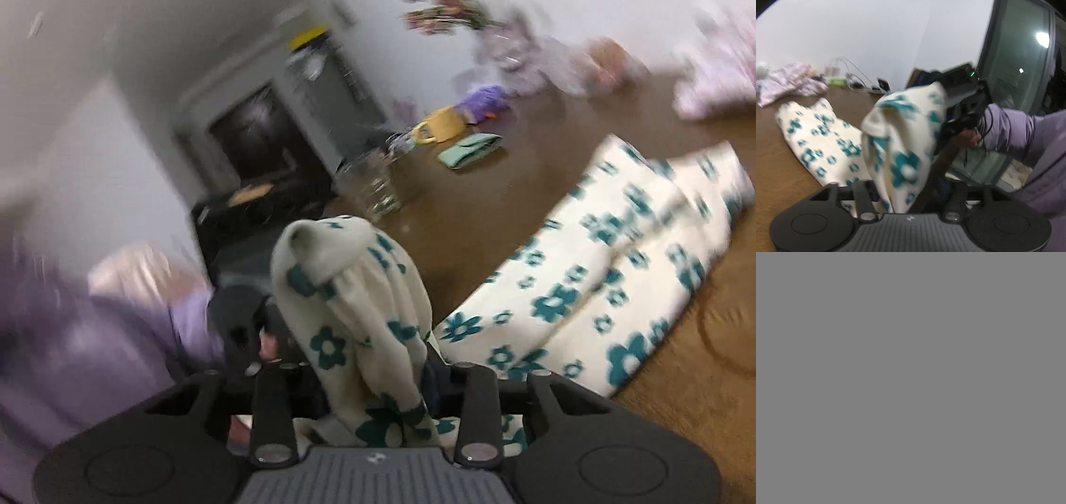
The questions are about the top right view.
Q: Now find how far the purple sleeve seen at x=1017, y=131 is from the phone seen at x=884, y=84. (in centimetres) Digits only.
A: 58.9
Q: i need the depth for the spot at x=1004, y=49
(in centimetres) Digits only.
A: 84.6
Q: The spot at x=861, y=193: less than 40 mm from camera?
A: no
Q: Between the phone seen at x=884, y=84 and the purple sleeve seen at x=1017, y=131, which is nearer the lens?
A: purple sleeve
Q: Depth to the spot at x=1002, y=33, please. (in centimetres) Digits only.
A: 78.6
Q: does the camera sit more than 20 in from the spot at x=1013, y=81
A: yes
